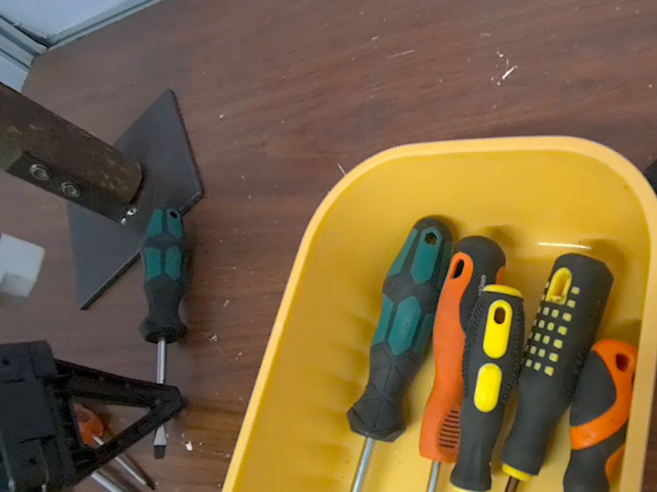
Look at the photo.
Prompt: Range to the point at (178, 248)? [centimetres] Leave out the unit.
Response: 41.7

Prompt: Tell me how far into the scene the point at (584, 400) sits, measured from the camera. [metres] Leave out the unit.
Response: 0.178

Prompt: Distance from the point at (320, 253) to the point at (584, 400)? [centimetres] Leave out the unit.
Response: 14.0

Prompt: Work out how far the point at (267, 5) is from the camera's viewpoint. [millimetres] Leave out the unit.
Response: 523

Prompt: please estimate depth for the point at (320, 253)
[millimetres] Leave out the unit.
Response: 256

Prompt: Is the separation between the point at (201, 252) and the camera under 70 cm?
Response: Yes.

